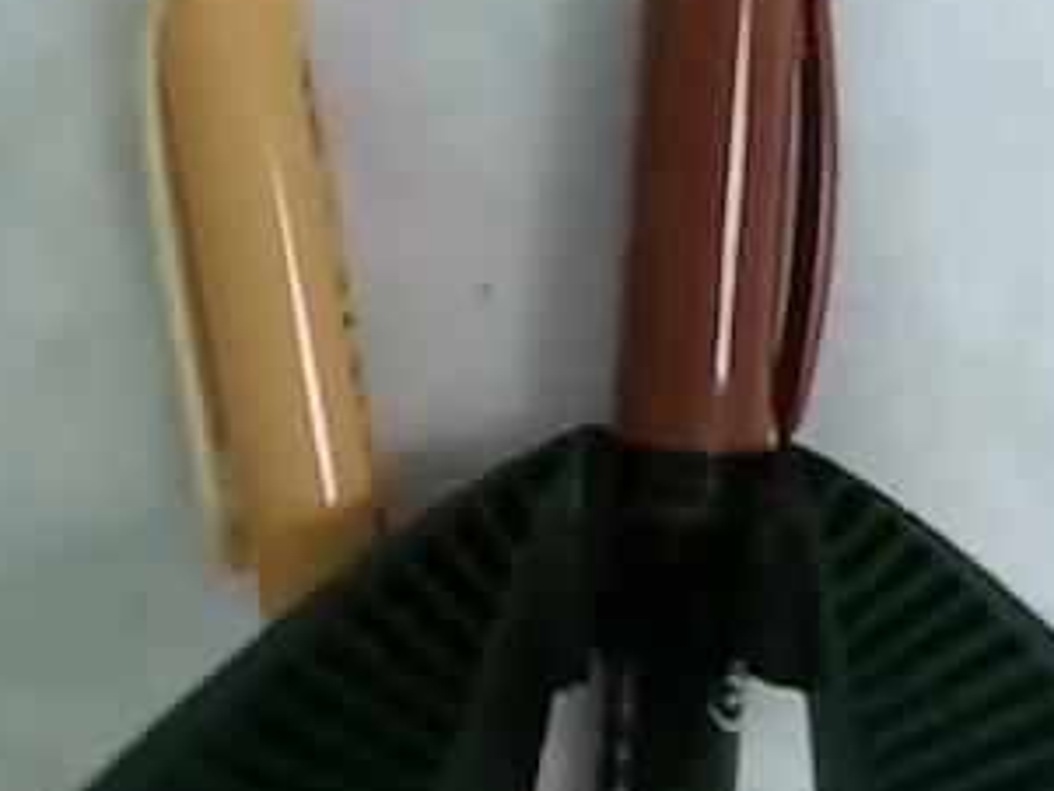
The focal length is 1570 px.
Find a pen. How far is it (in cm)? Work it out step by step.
Location: (236, 138)
Edge pixels: (153, 209), (329, 181)
Size in pixels = sqrt((329 - 153)**2 + (209 - 181)**2) = 178 px
True size ~ 1.4 cm
Depth = focal length * true size / size in pixels = 1570 * 1.4 / 178 = 12.3 cm
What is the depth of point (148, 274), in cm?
13.5
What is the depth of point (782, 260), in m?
0.134
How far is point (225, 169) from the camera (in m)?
0.126
